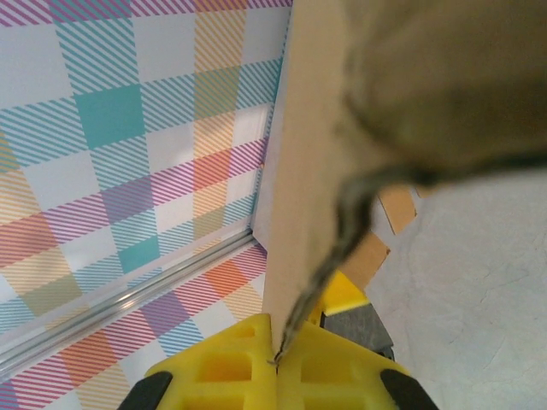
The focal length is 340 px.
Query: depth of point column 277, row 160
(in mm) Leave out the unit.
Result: 720
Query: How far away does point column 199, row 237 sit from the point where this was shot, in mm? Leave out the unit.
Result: 840
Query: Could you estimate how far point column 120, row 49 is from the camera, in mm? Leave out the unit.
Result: 426
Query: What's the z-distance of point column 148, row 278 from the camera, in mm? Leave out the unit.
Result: 813
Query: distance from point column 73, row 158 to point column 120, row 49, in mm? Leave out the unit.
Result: 171
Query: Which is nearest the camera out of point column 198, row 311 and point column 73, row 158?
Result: point column 73, row 158
